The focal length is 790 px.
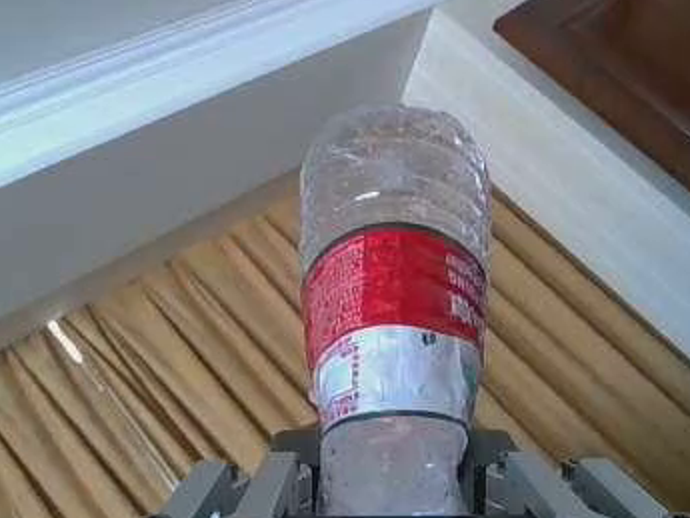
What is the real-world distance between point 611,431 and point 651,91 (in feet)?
3.851

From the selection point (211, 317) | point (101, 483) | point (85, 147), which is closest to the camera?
point (85, 147)

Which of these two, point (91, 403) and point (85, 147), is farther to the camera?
point (91, 403)

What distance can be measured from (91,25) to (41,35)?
0.442 feet

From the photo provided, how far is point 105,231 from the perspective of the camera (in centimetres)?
220.9

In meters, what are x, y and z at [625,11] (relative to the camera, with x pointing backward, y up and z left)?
(-2.396, 0.756, -0.854)

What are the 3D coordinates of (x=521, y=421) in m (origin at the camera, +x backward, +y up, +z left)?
(-2.660, -0.549, -0.596)

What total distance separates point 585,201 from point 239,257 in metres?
1.201

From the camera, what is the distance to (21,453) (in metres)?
2.233

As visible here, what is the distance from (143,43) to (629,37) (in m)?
1.408

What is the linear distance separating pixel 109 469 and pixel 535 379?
4.773 ft

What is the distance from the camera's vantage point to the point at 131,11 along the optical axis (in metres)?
2.021

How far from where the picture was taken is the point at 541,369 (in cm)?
280.3

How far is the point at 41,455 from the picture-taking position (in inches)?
88.34

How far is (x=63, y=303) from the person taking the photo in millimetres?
2445

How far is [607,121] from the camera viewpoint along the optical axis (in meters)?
2.211

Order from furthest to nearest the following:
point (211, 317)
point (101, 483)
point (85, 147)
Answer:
point (211, 317) > point (101, 483) > point (85, 147)

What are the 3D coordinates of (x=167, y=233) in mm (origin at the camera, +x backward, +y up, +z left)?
(-2463, 80, 554)

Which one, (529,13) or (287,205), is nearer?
(529,13)

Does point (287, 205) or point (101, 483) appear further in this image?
point (287, 205)

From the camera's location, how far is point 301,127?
2518mm

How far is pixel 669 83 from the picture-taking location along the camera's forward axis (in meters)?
2.265

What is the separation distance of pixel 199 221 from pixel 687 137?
5.007 feet
